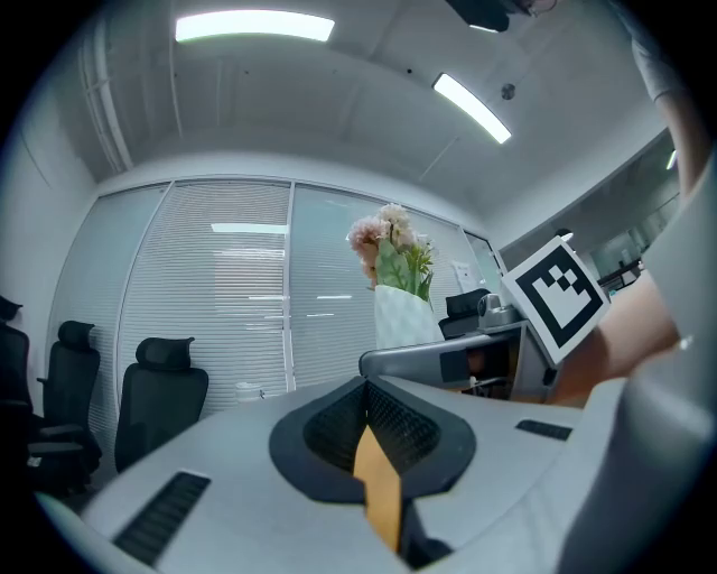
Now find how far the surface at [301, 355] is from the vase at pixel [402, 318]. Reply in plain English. That's roughly 831 millimeters.
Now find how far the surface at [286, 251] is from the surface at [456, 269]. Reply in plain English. That's roughly 1621 millimeters.
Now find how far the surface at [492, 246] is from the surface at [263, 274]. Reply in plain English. That's roughly 3313 millimeters.
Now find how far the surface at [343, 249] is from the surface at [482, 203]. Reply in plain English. That's roughly 3287 millimeters.
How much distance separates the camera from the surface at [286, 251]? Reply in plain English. 1006 millimeters from the camera.
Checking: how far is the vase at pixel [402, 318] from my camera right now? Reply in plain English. About 147 millimeters.
